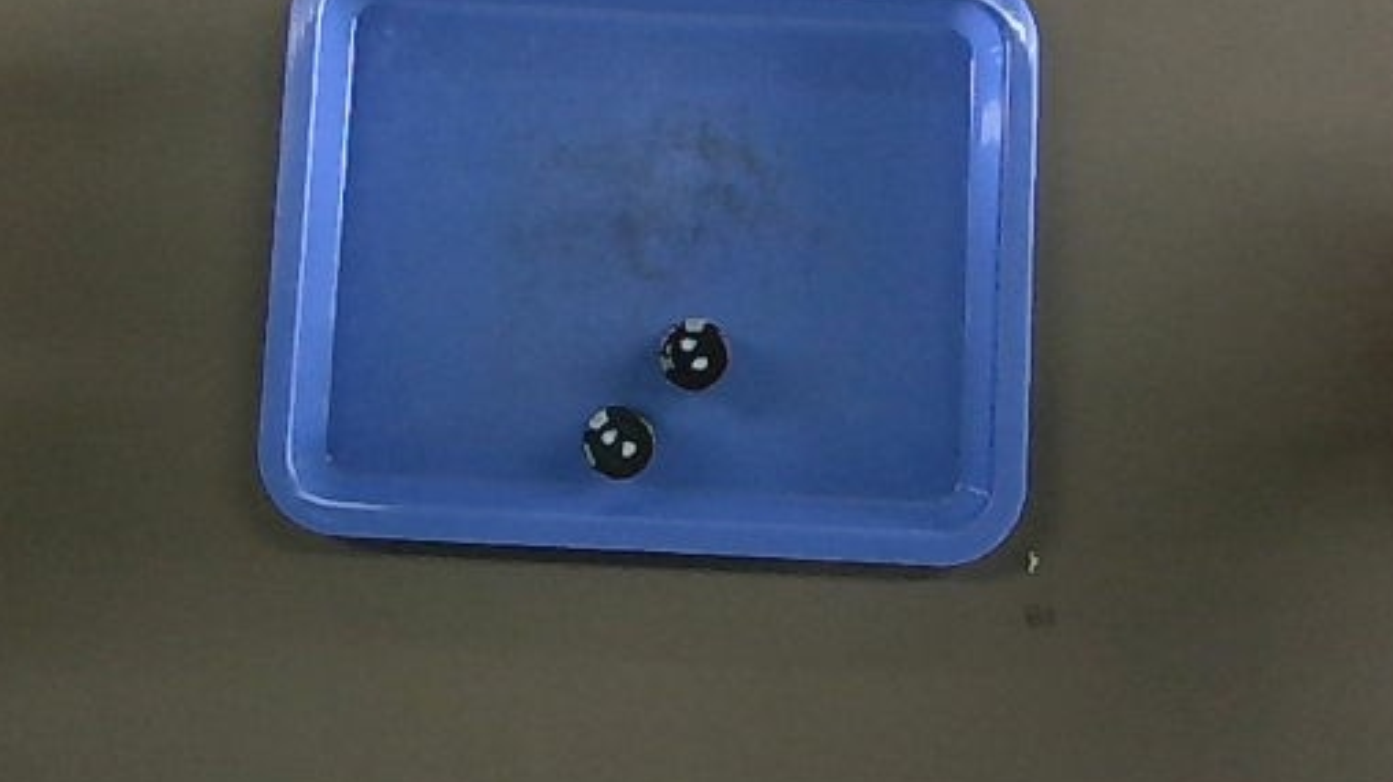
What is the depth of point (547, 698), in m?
0.83
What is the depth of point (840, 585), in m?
0.83
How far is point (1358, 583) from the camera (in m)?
0.84
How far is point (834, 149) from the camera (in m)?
0.85
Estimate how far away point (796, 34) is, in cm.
86.1
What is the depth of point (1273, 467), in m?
0.84
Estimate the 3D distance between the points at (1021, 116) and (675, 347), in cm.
18.3
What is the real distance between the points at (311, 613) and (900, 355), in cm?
28.7
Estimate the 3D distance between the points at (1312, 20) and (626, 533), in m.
0.39
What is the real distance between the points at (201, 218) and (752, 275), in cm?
25.1
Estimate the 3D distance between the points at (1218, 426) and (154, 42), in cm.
51.5
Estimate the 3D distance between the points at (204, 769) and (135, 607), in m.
0.08
